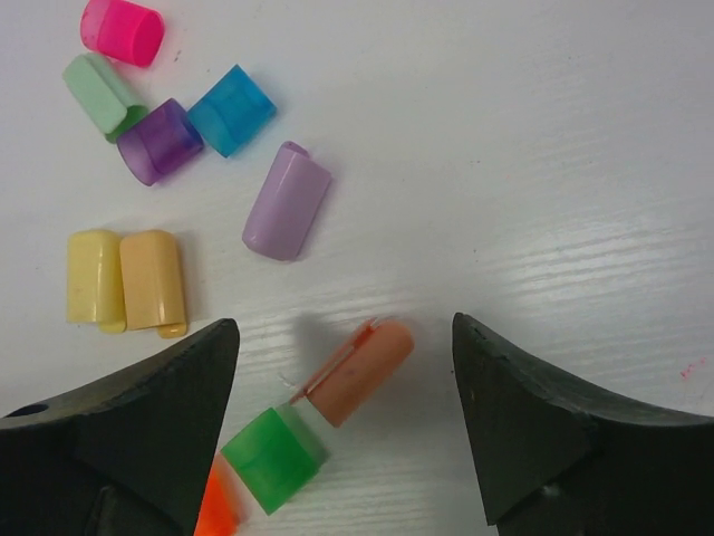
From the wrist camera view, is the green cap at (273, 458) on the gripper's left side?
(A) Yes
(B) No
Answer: A
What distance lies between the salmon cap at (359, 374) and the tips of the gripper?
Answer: 2.0cm.
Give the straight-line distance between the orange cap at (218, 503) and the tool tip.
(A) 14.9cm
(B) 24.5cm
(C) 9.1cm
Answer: C
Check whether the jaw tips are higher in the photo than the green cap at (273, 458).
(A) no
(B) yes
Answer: B
